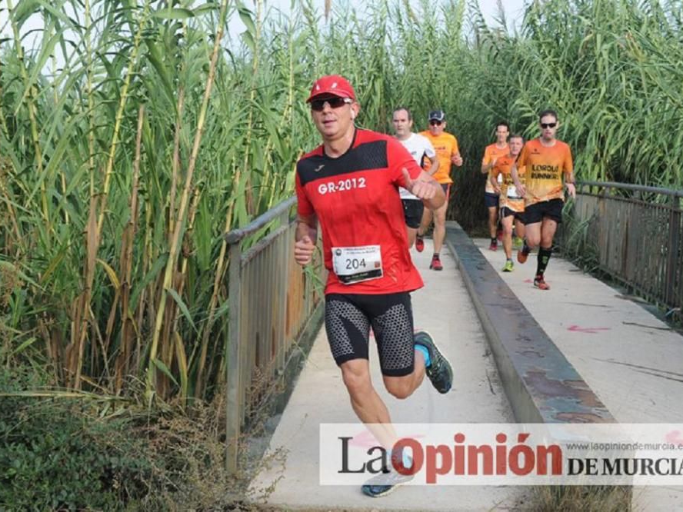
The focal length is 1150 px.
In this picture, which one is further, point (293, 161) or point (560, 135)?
point (560, 135)

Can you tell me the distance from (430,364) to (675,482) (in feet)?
4.08

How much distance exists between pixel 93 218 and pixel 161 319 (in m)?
0.53

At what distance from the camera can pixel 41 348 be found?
5225 millimetres

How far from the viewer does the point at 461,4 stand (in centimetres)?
1941

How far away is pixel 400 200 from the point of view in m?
5.04

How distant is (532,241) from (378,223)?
22.9ft

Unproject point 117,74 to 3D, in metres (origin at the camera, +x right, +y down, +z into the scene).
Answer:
(-0.98, -0.79, 5.03)

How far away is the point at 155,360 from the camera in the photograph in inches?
194

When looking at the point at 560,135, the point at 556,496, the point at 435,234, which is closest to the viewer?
the point at 556,496

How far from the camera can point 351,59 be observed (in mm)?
17547

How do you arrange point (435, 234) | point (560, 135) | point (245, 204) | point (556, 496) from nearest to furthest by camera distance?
point (556, 496)
point (245, 204)
point (435, 234)
point (560, 135)

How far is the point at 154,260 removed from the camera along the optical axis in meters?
5.21

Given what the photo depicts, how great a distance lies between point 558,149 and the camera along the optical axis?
38.0 feet

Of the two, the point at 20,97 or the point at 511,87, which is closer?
the point at 20,97

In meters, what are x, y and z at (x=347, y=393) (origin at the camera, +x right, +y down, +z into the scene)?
(0.03, 0.82, 6.85)

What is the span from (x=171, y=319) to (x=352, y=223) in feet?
3.06

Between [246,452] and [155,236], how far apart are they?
103cm

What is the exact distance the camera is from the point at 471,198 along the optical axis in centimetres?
1891

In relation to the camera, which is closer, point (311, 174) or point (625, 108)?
point (311, 174)

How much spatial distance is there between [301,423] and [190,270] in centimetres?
109

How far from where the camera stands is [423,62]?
61.6ft

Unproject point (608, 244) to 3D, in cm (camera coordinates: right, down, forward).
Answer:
(303, -13, 1305)
